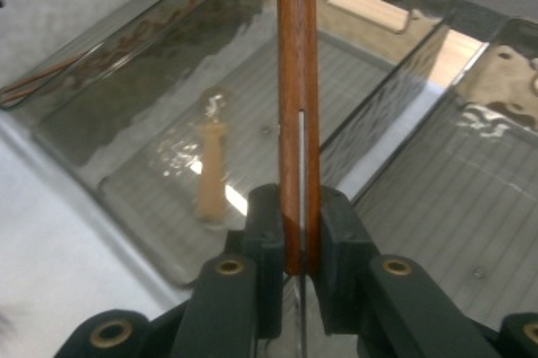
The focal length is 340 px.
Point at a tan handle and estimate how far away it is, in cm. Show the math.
Location: (211, 203)
Edges: (211, 123), (211, 222)
Apparent size = 222 − 123 = 99 px
True size ≈ 8.0 cm
Depth = focal length × true size ÷ apparent size = 340 × 8.0 ÷ 99 = 27.5 cm
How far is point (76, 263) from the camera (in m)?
0.249
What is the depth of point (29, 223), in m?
0.269
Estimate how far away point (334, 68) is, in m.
0.312
